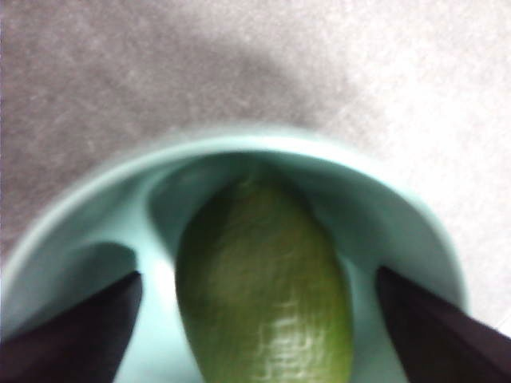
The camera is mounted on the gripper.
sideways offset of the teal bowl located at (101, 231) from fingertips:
left: 50 mm
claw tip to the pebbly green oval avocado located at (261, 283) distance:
33 mm
